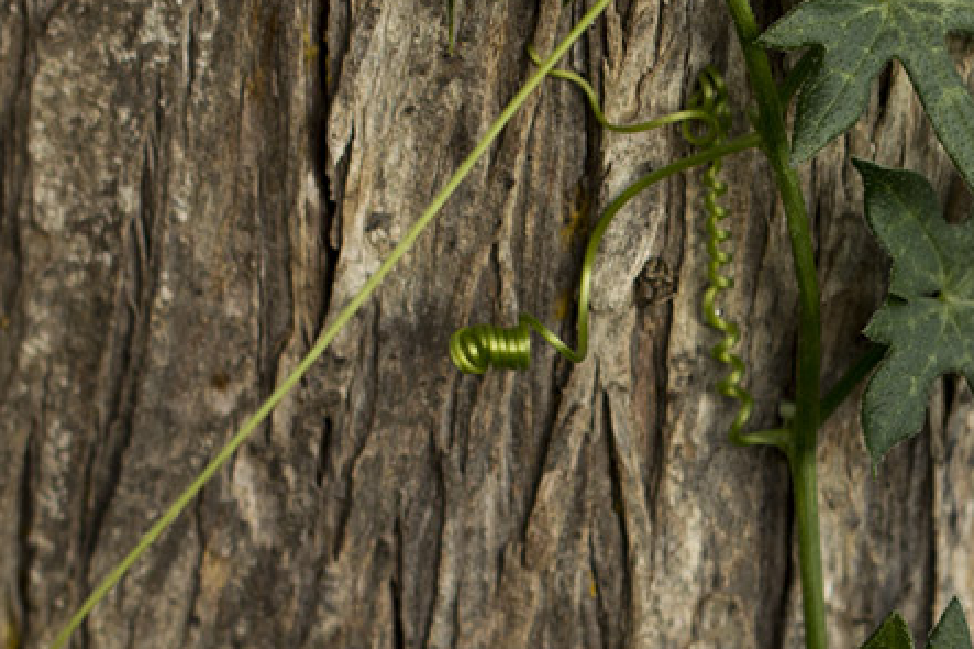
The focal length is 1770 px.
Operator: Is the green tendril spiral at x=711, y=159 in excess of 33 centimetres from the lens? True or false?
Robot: False
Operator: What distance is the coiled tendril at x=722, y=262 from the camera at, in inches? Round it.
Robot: About 8 inches
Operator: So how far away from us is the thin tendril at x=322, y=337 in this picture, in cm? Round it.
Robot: About 21 centimetres
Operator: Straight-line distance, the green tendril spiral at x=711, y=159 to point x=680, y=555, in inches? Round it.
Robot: About 2 inches
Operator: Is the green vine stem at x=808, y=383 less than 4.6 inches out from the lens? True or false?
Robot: False
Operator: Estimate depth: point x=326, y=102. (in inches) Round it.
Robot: About 8 inches
